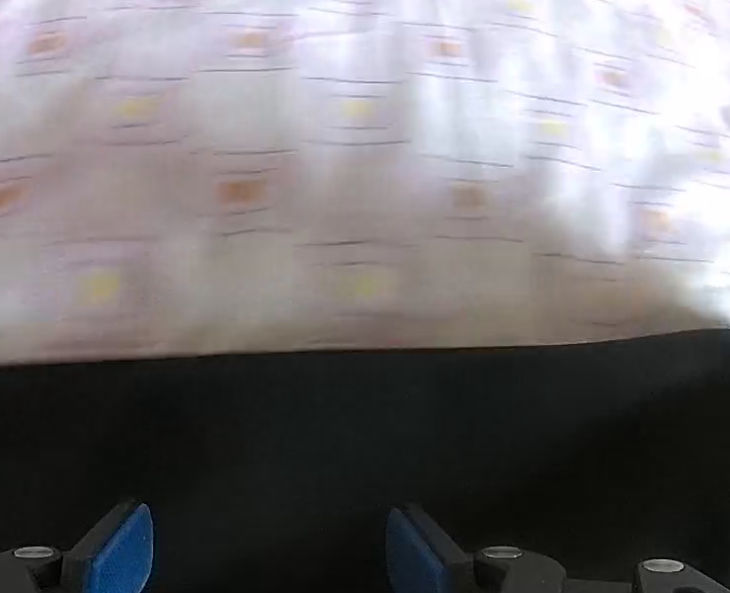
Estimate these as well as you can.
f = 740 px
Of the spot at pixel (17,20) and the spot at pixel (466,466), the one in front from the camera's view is the spot at pixel (466,466).
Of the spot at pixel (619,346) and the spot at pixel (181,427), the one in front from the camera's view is the spot at pixel (181,427).
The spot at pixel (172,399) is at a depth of 209 mm.
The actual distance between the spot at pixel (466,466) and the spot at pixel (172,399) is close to 91 mm.
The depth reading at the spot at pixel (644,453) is 231 mm.
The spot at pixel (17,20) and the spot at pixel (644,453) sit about 311 mm from each other.
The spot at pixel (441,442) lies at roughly 219 mm from the camera.
